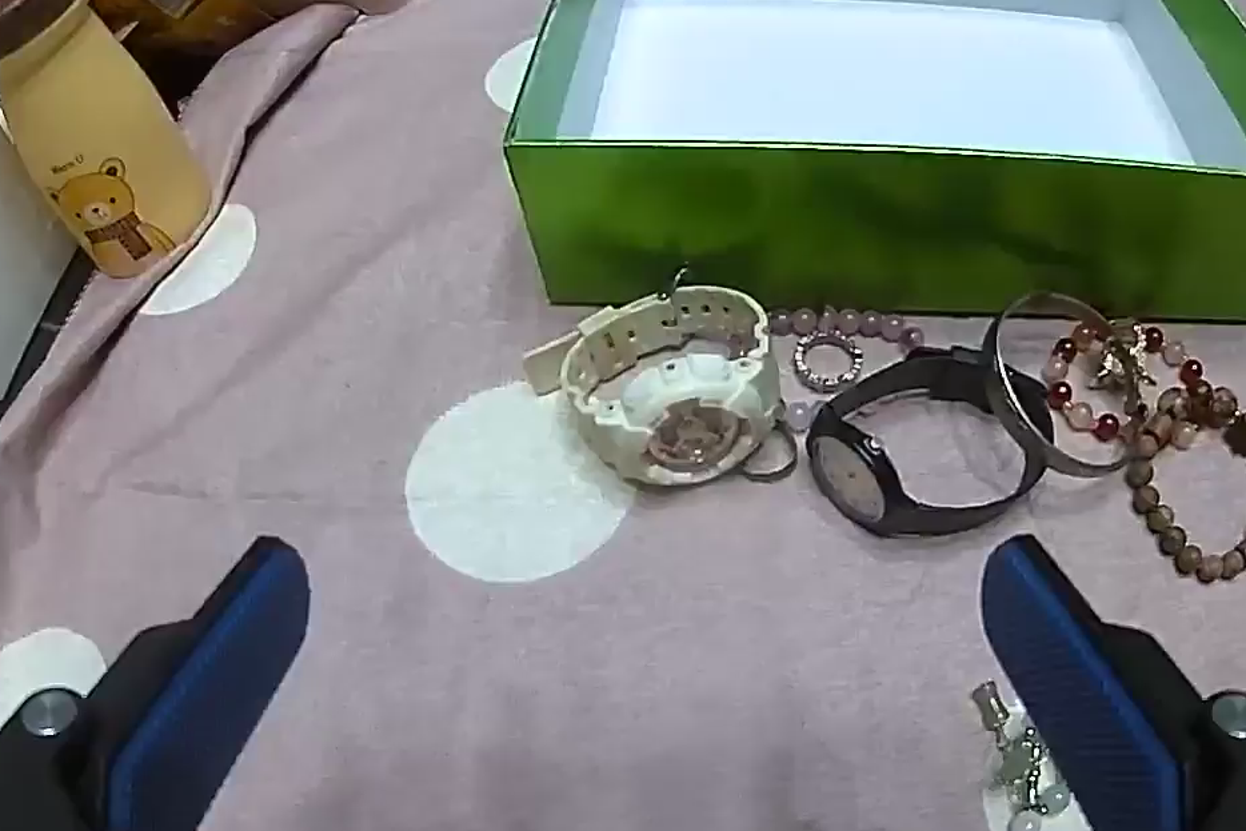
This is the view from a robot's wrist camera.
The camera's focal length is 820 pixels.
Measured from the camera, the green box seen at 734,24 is 38.4 cm away.
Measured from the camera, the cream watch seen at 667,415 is 21.6 cm away.
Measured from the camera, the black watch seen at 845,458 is 21.5 cm away.
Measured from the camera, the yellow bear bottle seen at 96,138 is 27.5 cm away.
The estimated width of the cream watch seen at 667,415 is 5.8 cm.
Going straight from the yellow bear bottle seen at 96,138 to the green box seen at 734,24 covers 29.6 cm.
